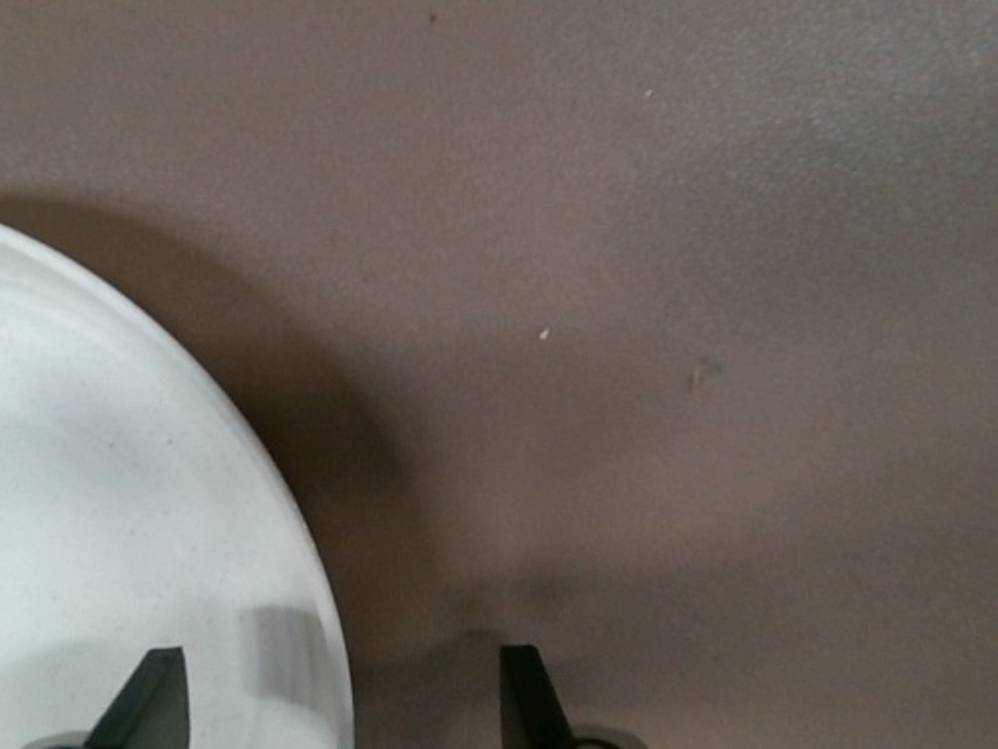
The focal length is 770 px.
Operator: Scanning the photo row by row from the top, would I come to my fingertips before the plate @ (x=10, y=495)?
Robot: no
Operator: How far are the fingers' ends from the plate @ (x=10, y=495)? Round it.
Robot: about 3 inches
